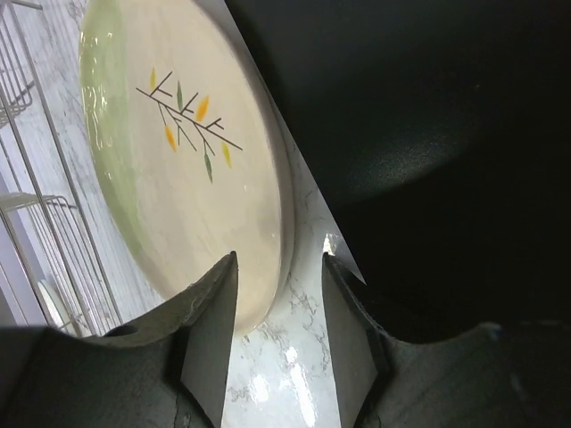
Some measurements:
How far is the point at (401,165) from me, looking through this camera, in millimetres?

109 mm

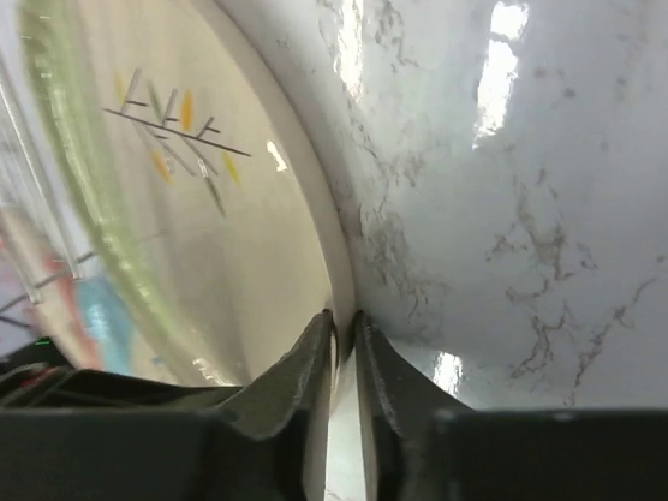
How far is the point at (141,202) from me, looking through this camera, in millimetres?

229 mm

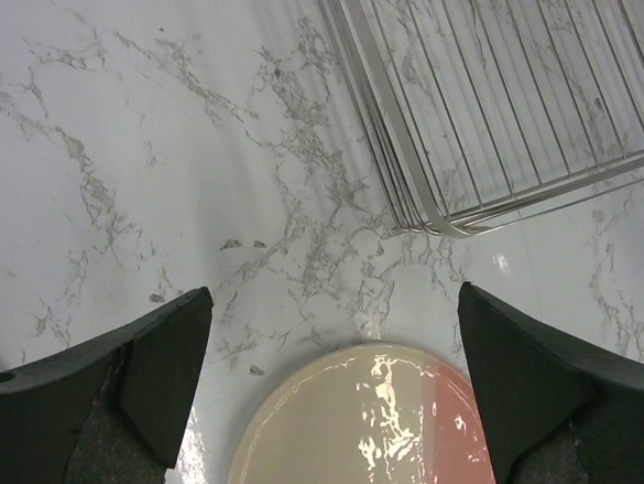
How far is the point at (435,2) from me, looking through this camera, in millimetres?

373 mm

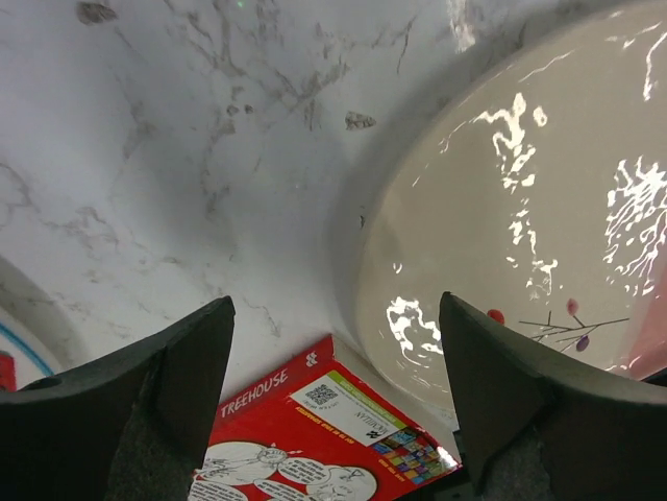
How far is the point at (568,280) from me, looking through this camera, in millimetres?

198 mm

